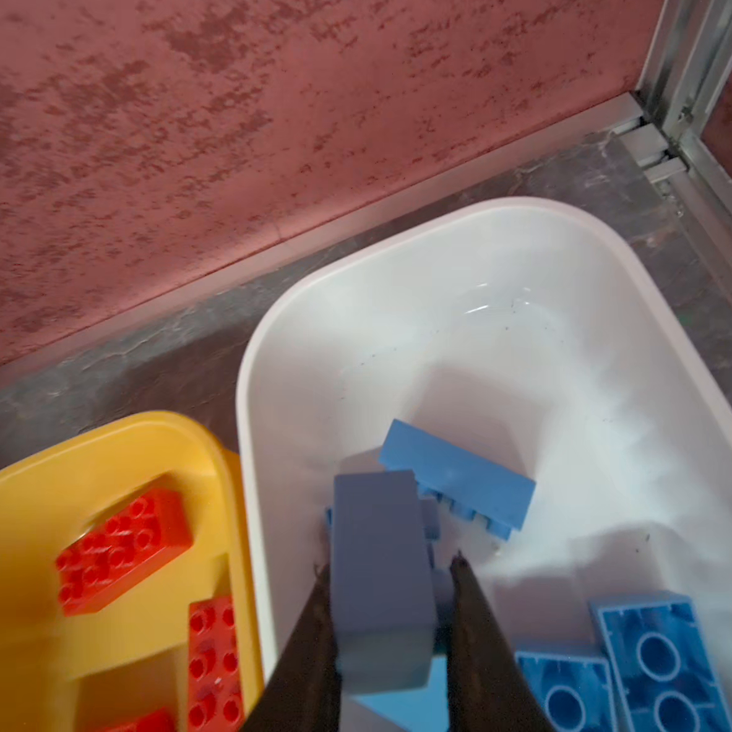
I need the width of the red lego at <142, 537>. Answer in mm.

35 mm

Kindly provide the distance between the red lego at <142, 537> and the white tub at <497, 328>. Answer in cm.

20.8 cm

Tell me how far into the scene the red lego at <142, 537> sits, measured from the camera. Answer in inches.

8.3 in

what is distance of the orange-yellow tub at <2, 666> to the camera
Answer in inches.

7.9 in

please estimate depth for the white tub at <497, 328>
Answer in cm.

22.0 cm

